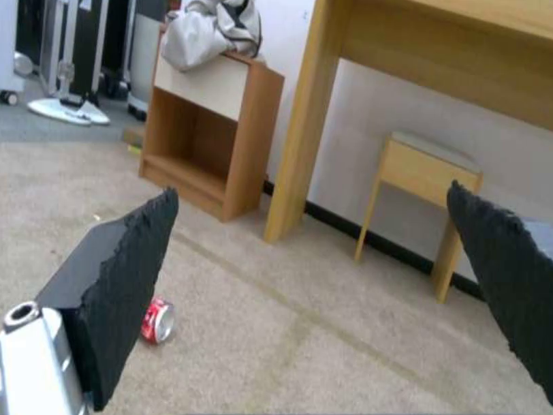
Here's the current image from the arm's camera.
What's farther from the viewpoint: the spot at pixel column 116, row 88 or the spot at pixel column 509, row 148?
The spot at pixel column 116, row 88 sits farther back.
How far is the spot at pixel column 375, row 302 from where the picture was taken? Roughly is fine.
The depth is 1.1 m.
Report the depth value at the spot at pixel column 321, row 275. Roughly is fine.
Its depth is about 1.1 m.
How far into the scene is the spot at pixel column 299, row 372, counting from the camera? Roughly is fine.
Approximately 0.7 m.
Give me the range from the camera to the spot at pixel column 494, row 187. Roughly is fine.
It's 1.4 m away.
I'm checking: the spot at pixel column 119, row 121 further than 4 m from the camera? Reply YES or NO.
NO
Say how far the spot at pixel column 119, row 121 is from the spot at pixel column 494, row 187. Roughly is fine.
I'd say 2.0 m.
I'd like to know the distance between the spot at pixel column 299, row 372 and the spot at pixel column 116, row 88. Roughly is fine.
The distance is about 2.3 m.
